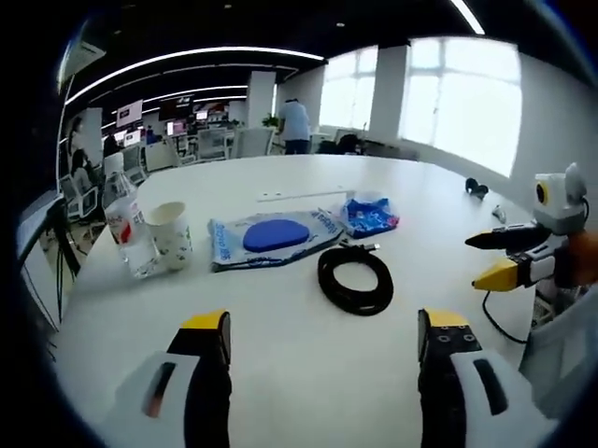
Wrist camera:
Prompt: The spot at pixel (338, 108) is how far from the camera? (Unit: cm) Tell me briefly.
Response: 361.2 centimetres or so.

Prompt: What distance separates the light blue shirt seen at (296, 124) from the camera? (Unit: cm) Tell me briefly.
Response: It's about 272.3 centimetres away.

Prompt: Compute the depth of the spot at pixel (302, 178) in camera coordinates. (Unit: cm) Tell me briefly.
Response: I'd say 64.4 centimetres.

Prompt: Which is farther out, the spot at pixel (295, 391) or the spot at pixel (214, 207)? Tell me briefly.
Response: The spot at pixel (214, 207), it's more distant.

Prompt: How far from the camera would you say the table seen at (308, 373) is? (Unit: cm) Tell me briefly.
Response: About 14.4 centimetres from the camera.

